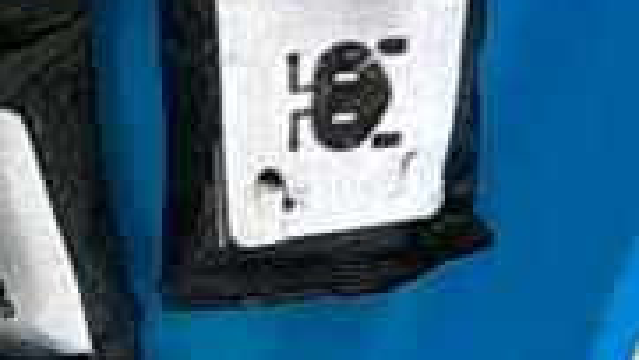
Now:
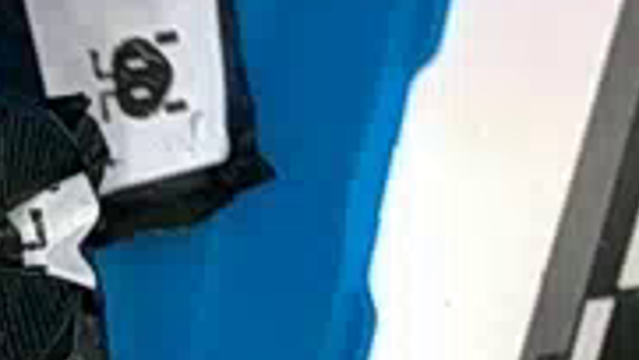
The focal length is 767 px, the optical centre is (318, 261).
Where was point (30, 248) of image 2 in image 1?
moved
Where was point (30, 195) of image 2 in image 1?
moved
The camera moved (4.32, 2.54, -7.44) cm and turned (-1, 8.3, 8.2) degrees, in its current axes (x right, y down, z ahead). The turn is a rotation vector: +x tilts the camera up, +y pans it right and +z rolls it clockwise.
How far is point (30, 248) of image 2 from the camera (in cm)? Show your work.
Same point in image 1: it moved, so can't triangulate
Estimated depth ≈ 19.4 cm
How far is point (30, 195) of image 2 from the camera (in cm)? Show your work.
Same point in image 1: it moved, so can't triangulate
Estimated depth ≈ 19.0 cm
